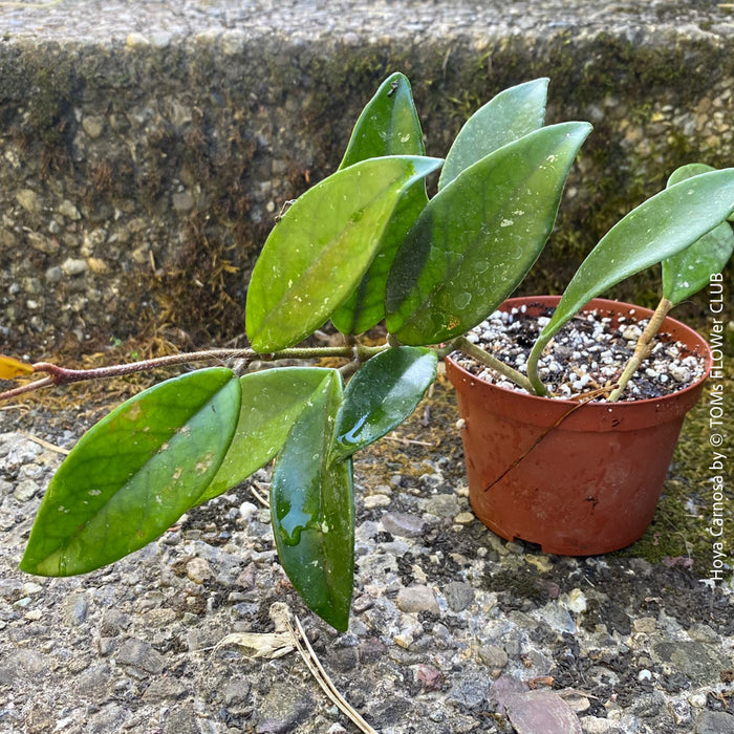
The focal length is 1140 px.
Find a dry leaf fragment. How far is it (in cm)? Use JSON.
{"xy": [265, 639], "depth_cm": 42.7}
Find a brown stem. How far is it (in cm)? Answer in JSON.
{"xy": [546, 432], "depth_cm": 43.6}
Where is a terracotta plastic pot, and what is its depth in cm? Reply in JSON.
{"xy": [571, 455], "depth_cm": 43.9}
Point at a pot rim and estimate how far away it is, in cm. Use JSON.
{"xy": [602, 306], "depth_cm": 50.7}
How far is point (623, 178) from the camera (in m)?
0.576
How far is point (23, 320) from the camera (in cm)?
60.7
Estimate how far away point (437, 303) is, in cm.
36.7
